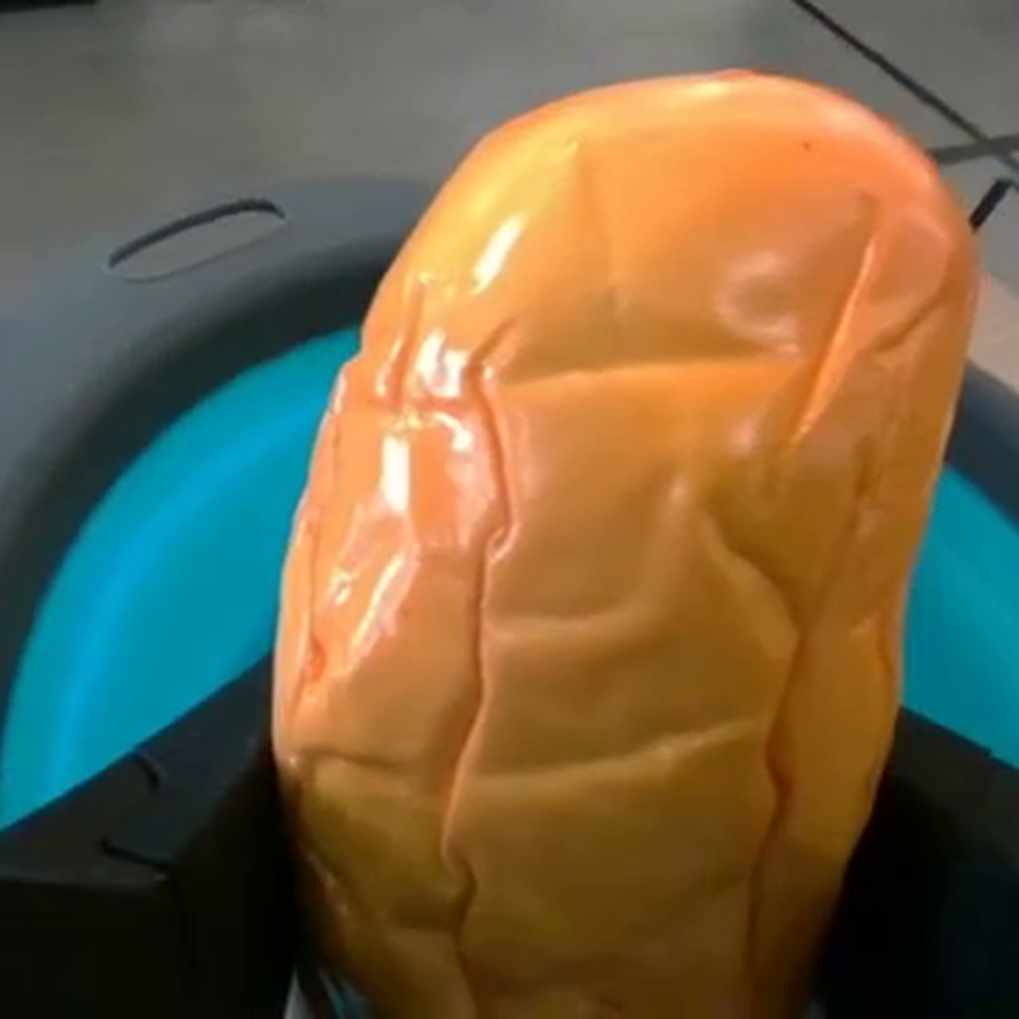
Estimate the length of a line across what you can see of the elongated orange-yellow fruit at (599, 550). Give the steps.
Real size: about 4.8 cm
Endpoints: (306, 493), (901, 609)
Apparent size = sqrt((901 - 306)^2 + (609 - 493)^2) = 606 px
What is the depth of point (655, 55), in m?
2.58
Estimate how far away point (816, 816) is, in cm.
6.8
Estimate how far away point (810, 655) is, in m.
0.07
